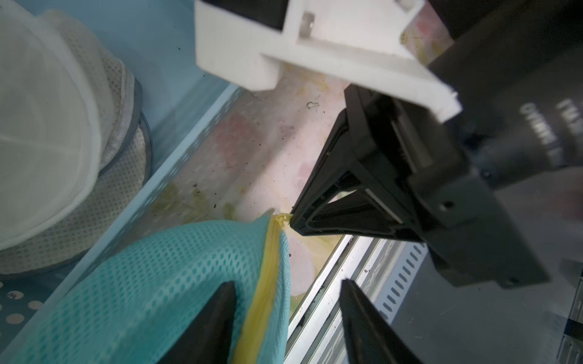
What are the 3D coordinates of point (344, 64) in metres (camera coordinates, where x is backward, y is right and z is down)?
(-0.062, 0.017, -0.032)

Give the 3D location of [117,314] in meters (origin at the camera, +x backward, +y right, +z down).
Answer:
(-0.088, -0.073, 0.055)

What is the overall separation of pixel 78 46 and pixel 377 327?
236mm

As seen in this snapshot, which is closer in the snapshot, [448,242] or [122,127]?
[448,242]

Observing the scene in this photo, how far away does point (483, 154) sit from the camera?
69 mm

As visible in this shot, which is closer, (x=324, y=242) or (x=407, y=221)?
(x=407, y=221)

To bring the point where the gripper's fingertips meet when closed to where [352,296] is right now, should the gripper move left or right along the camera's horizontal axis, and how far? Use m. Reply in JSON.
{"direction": "right", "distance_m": 0.026}

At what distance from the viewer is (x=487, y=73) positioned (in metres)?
0.07

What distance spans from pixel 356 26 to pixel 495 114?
0.169ft

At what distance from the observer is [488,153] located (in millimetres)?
68

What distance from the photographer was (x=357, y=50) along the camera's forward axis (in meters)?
0.07

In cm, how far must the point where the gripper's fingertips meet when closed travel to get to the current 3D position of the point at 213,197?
15.3

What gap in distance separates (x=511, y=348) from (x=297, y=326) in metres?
0.41

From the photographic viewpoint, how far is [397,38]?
2.60 inches

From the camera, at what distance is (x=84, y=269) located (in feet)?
0.39

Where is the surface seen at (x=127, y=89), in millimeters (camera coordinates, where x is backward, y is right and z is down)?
(-180, -140, -72)

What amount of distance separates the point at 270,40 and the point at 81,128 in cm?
16.1

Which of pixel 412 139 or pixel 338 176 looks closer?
pixel 412 139

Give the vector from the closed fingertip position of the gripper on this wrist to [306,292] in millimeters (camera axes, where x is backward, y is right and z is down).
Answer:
(-156, 23, 82)

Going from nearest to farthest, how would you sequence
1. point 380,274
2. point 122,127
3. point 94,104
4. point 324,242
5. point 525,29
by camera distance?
point 525,29, point 94,104, point 122,127, point 324,242, point 380,274

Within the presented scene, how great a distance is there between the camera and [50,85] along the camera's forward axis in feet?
0.46

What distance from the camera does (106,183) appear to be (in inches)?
7.08

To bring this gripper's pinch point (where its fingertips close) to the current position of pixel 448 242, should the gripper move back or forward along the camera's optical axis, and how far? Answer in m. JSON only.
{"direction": "back", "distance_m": 0.033}

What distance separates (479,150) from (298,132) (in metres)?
0.20

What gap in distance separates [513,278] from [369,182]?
0.173ft

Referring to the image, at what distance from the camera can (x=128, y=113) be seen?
7.05 inches

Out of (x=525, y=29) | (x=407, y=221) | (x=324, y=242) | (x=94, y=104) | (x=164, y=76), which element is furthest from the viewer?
(x=324, y=242)
